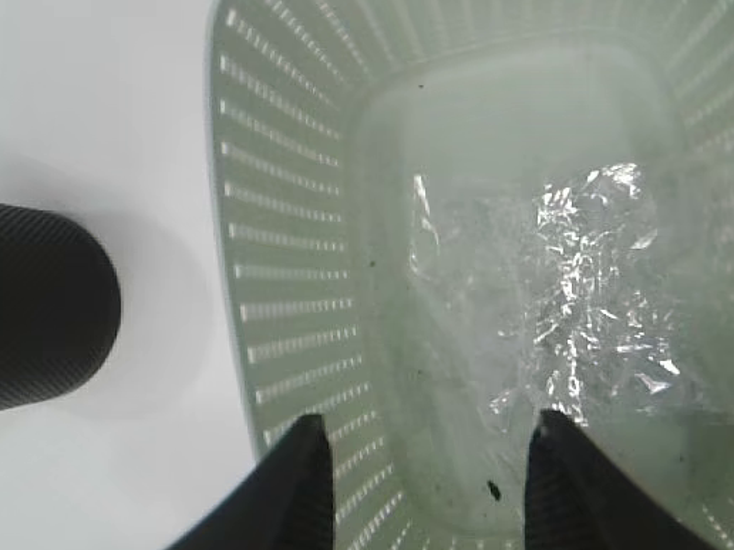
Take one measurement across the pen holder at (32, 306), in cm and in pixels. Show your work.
True size ~ 7.2 cm
Edges: (48, 212), (48, 400)
Apparent size = 400 - 212 = 188 px
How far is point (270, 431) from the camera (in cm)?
19.0
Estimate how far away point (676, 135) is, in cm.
23.8
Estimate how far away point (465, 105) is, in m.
0.260
